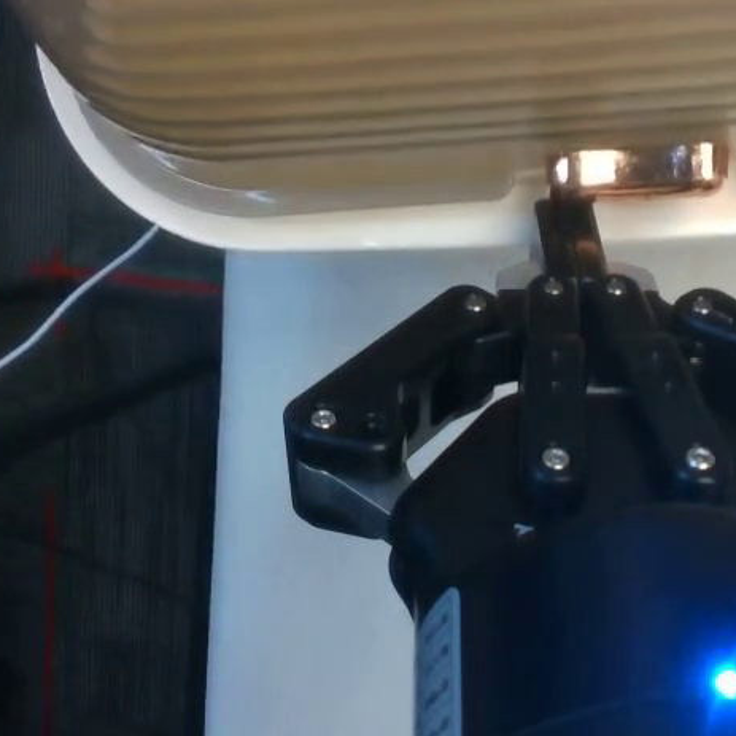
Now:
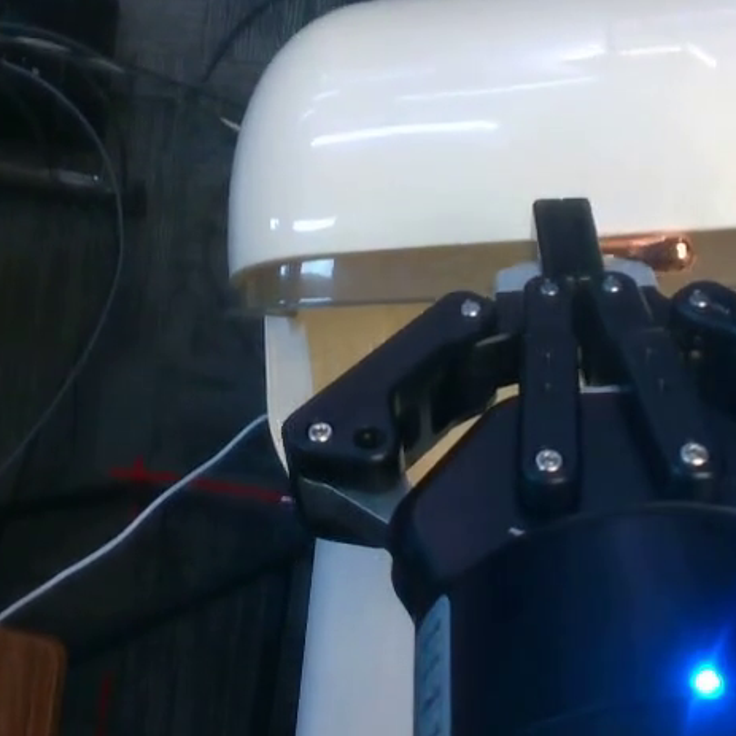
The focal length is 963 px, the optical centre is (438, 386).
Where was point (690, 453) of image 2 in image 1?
moved
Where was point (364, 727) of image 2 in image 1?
[281, 543]
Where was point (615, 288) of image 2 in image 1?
moved
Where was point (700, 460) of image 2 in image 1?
moved
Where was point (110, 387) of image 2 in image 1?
[7, 167]
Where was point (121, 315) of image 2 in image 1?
[10, 80]
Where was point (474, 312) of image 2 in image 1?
moved
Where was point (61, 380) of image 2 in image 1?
out of view
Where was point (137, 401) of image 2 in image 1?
[39, 183]
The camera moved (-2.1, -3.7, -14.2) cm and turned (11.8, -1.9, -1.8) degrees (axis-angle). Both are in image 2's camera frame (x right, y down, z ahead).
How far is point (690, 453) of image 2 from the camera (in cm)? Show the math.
In image 1: it moved, so can't triangulate
Estimated depth ~ 13.9 cm
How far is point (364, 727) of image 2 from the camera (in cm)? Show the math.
In image 1: (281, 543)
Lens distortion: small
Without the rotation = (281, 543) rotated by (-11.8, 1.9, 1.8) degrees = (297, 750)
Shift in x = 297 - 364 = -67 px
Pixels from centre = 297 - 438 = -141 px
Depth = (focal length * move right - pixels from centre * move ahead) / shift = (963 * (-2.1) - (-141) * (-14.2)) / (-67) = (-2022.3 - 2002.2) / (-67) = -4024.5 / (-67) = 60.1 cm
